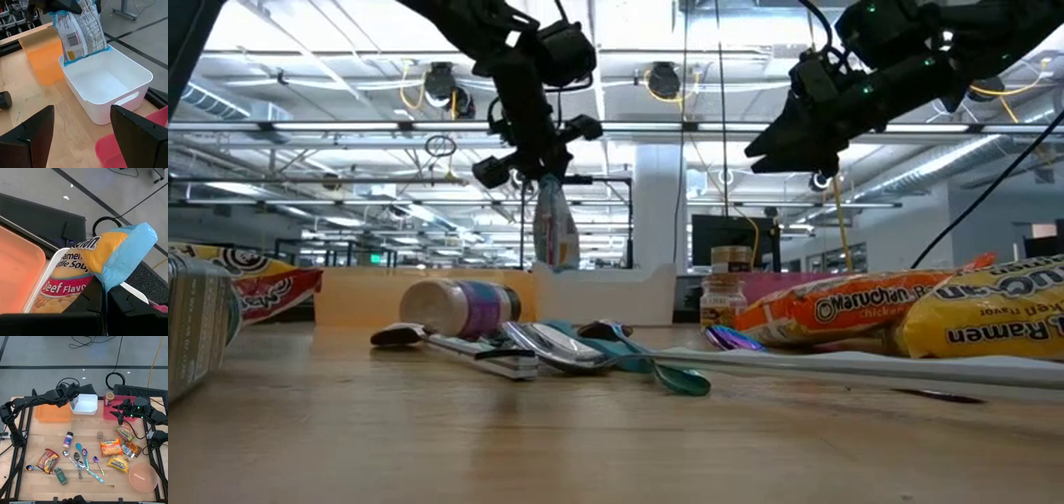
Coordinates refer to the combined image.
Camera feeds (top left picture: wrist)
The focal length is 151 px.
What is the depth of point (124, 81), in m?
0.38
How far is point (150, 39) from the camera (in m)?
2.11
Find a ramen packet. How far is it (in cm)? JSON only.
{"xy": [80, 30], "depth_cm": 31.2}
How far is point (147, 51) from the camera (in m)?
1.93
